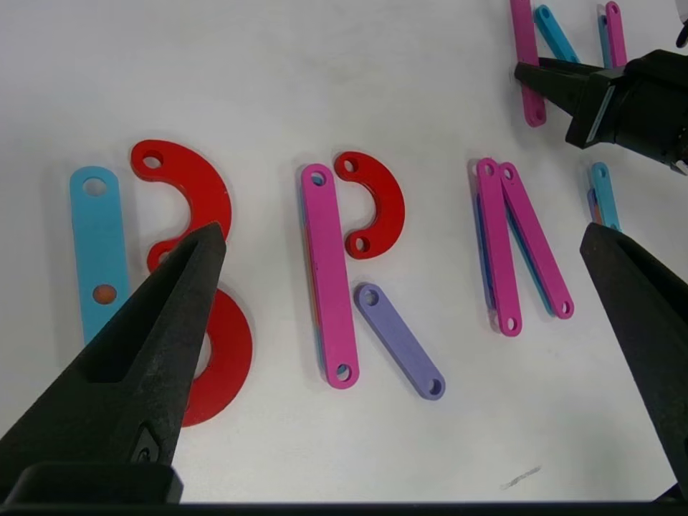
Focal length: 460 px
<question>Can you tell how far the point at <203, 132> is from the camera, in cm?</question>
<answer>26.0 centimetres.</answer>
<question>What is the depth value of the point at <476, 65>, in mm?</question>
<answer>Roughly 365 millimetres.</answer>
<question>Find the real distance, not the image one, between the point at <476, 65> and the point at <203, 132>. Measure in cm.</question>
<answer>Close to 22.9 centimetres.</answer>
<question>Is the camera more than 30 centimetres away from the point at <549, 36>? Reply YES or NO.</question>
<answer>YES</answer>
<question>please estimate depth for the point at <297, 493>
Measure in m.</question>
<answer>It's 0.250 metres away.</answer>
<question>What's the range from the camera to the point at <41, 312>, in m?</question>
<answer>It's about 0.215 metres away.</answer>
